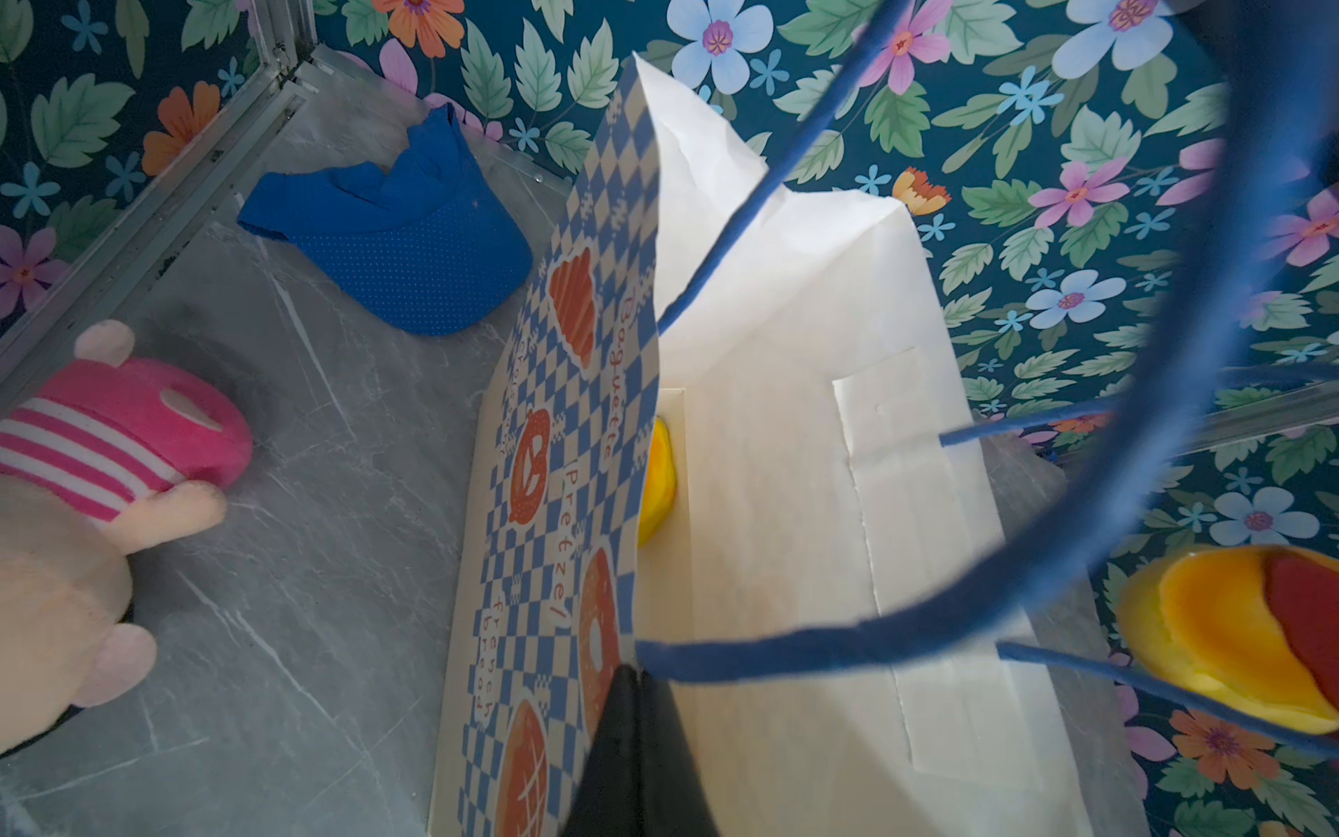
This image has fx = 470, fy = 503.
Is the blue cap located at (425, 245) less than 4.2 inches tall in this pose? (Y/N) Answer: Y
